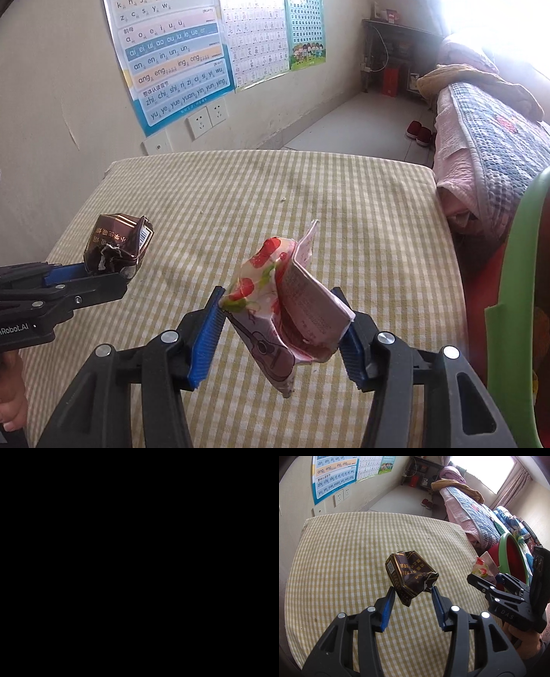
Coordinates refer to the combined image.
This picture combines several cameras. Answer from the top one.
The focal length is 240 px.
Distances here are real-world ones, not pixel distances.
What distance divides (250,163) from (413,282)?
9.61 inches

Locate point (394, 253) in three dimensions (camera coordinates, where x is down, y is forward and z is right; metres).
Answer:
(0.026, 0.193, 0.109)

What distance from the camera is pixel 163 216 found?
261 millimetres

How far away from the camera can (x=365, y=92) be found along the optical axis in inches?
70.49

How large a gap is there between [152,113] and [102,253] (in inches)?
24.47

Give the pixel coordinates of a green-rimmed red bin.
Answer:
[520, 282]

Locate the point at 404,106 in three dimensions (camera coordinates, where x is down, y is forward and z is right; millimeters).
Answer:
(-1000, 1575, 1079)

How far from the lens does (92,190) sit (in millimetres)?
512

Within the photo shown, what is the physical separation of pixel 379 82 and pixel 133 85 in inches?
83.52

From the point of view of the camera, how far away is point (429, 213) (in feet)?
0.715

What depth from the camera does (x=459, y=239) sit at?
213 mm

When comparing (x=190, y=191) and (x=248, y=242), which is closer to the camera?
(x=248, y=242)

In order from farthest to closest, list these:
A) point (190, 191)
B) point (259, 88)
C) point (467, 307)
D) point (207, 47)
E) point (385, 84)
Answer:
point (385, 84)
point (259, 88)
point (207, 47)
point (190, 191)
point (467, 307)

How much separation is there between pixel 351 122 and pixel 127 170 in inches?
53.76

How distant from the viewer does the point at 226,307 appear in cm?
9.5

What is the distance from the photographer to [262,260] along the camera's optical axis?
103 millimetres

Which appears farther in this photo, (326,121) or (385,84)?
(385,84)

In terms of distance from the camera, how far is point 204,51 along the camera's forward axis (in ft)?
1.980
